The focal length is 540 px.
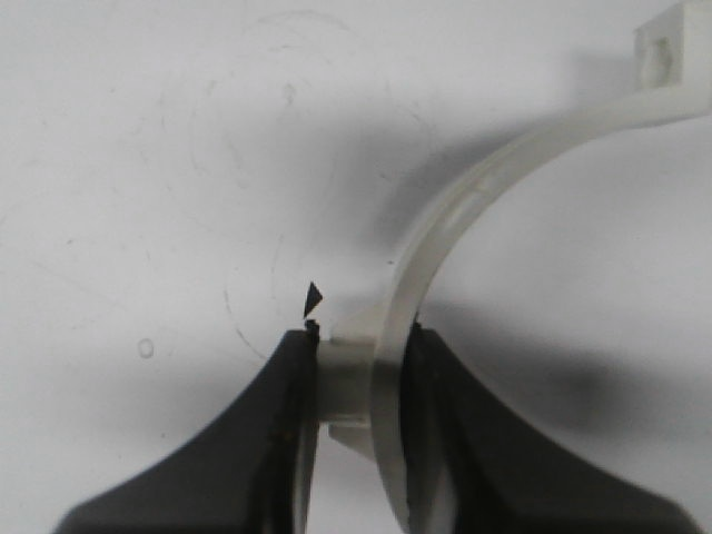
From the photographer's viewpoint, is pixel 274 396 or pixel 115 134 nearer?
pixel 274 396

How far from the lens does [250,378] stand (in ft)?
0.516

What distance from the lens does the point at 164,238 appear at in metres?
0.155

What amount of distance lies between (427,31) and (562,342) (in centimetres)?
9.2

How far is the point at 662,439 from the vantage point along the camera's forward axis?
0.154m

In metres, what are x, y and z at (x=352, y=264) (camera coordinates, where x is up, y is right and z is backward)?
(-0.006, -0.001, -0.153)

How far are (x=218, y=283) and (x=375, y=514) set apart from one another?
0.081 metres

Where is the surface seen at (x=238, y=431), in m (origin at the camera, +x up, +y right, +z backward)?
(-0.027, -0.017, -0.079)

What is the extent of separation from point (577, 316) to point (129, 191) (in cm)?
13.0

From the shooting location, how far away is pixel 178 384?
15.9cm

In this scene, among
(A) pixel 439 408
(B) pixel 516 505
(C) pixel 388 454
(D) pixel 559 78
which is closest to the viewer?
(B) pixel 516 505

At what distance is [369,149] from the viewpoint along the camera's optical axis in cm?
15.0

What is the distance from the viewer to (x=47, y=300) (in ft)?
0.519

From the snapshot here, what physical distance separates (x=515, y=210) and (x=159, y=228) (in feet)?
0.326

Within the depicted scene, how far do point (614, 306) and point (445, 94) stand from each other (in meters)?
0.074

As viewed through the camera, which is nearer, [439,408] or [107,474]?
[439,408]

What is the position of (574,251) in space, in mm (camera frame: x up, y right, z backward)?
(-3, 60, -150)

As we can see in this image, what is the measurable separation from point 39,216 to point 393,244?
0.330 feet

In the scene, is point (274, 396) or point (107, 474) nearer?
point (274, 396)

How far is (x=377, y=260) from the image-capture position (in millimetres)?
153

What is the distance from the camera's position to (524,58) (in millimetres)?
146

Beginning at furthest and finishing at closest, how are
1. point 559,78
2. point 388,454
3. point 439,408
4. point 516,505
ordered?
point 559,78, point 388,454, point 439,408, point 516,505

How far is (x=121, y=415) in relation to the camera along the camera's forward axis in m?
0.160
